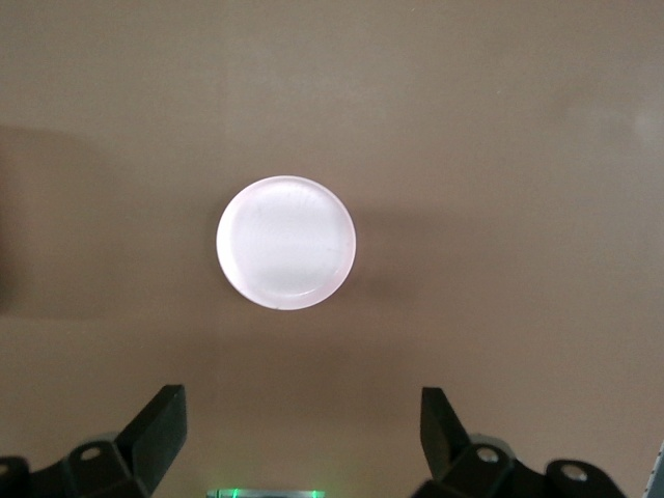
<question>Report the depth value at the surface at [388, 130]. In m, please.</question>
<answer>0.523 m from the camera.</answer>
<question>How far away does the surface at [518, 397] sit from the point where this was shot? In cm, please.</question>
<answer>Roughly 64.1 cm.</answer>
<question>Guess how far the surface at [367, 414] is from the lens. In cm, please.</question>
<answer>Approximately 63.4 cm.</answer>
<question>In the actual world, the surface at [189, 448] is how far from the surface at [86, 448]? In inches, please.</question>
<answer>Estimated: 23.8 in.</answer>
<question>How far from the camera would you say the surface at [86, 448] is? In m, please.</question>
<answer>That's 0.112 m.</answer>
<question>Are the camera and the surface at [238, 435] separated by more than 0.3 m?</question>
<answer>yes</answer>
